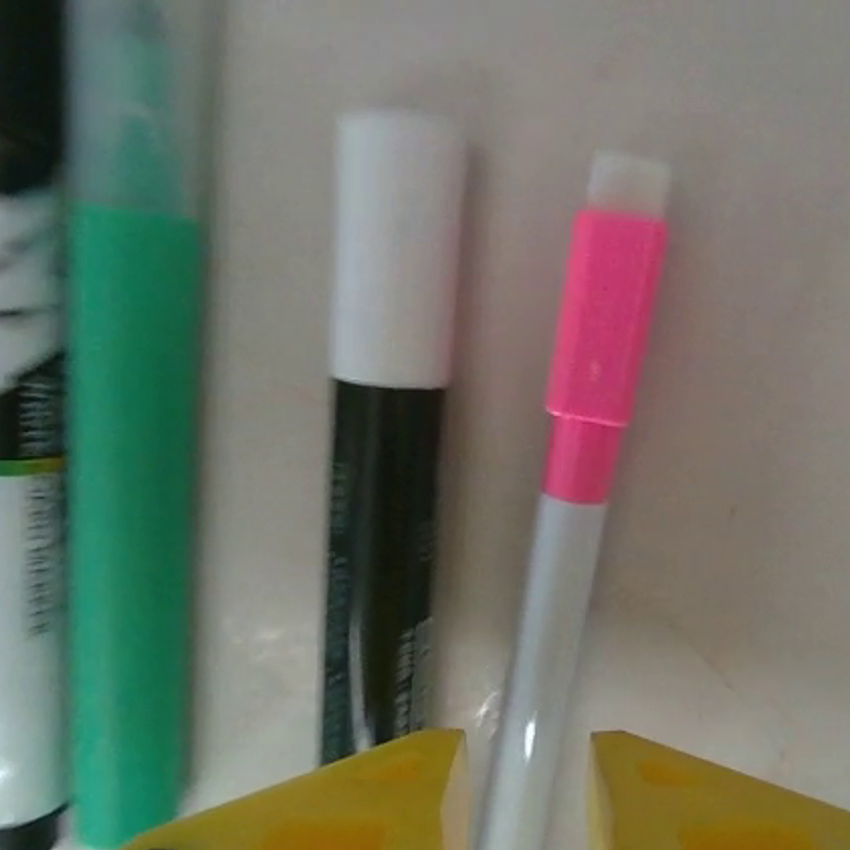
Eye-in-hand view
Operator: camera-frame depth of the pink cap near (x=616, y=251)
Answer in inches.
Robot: I'd say 3.6 in.
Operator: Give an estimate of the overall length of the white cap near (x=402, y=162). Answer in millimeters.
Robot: 32 mm.
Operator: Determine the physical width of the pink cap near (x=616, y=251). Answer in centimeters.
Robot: roughly 1.0 cm
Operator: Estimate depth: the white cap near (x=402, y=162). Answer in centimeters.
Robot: 9.1 cm or so.
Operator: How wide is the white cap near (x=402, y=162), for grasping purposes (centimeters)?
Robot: Around 1.5 cm, I'd say.
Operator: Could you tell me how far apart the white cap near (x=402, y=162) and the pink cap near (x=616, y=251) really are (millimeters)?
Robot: Around 27 mm.
